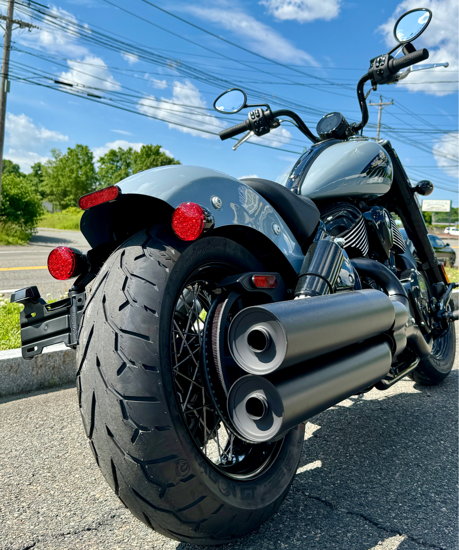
What's nearer the camera in this picture, the rear tire at [153, 403] or pixel [241, 206]? Reply in plain English. -> The rear tire at [153, 403] is closer to the camera.
which one is more distant the dual exhaust pipe or the handlebar grip at [408, 60]
Reply in plain English. -> The farther one is the handlebar grip.
Find the distance between the gray rear fender at [199, 189] and the camera. Give it in m. Reply in plain English. -> Depth: 1.32 metres.
Estimate the depth separation of pixel [344, 156] relative to the black wheel rim at [197, 388]. Give it in m. Reply in plain English. -> By about 0.60 metres.
